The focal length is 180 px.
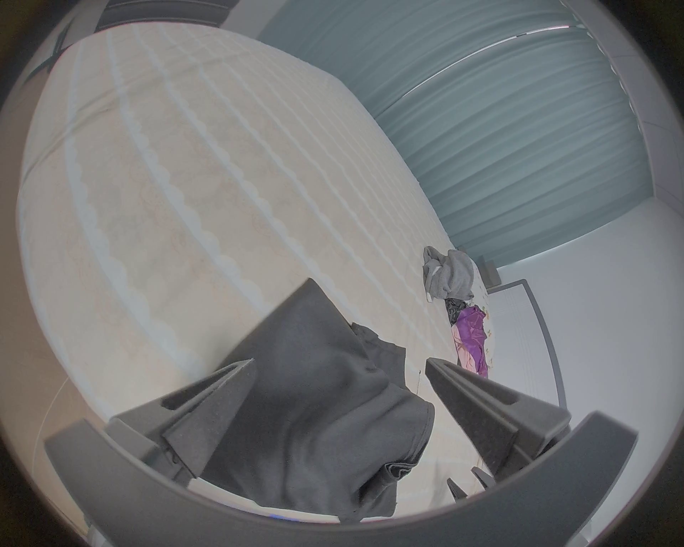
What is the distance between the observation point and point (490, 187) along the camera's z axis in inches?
43.60

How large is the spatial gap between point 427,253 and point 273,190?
509 millimetres

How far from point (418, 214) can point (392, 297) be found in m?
0.535

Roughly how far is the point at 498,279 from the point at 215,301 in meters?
1.901

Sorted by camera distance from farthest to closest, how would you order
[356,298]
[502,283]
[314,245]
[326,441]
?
[502,283]
[356,298]
[314,245]
[326,441]

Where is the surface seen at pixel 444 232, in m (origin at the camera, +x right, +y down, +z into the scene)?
(0.681, -0.277, 1.115)

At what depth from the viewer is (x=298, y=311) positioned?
173 mm

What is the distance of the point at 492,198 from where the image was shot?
1.148 m

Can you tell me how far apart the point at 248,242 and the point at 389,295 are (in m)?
0.244

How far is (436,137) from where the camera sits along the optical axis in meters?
1.083

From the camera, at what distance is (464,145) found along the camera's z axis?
1.028 metres

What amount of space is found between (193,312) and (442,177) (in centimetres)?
164.4

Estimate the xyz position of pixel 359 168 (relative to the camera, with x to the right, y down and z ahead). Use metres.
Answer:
(0.044, -0.262, 0.422)

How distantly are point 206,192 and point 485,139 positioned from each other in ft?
5.463

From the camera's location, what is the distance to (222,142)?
0.568 ft

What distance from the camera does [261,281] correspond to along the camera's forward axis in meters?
0.167

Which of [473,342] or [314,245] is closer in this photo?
[314,245]

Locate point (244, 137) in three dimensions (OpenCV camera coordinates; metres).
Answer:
(-0.132, -0.186, 0.200)

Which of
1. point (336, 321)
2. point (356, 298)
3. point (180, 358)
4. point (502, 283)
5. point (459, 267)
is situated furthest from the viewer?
point (502, 283)

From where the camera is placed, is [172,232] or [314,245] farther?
[314,245]

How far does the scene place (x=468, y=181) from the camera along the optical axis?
1.165 meters

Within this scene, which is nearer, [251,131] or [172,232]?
[172,232]

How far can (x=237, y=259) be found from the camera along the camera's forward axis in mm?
156
